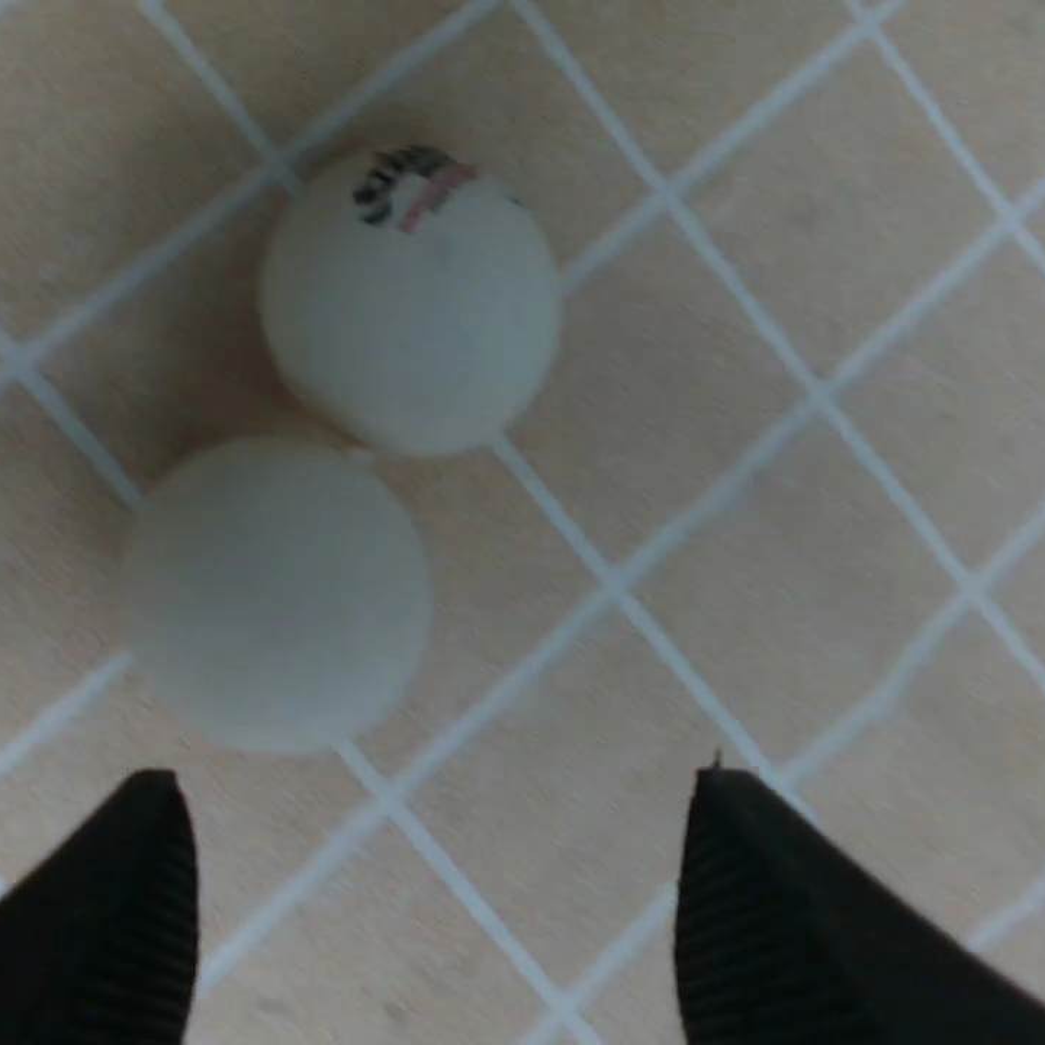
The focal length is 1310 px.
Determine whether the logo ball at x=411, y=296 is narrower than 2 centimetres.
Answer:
No
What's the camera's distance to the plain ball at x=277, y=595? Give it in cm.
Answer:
Approx. 15.2 centimetres
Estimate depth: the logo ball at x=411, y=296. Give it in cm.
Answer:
Approx. 15.9 centimetres
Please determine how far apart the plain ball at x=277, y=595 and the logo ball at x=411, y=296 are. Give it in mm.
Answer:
Approx. 40 millimetres
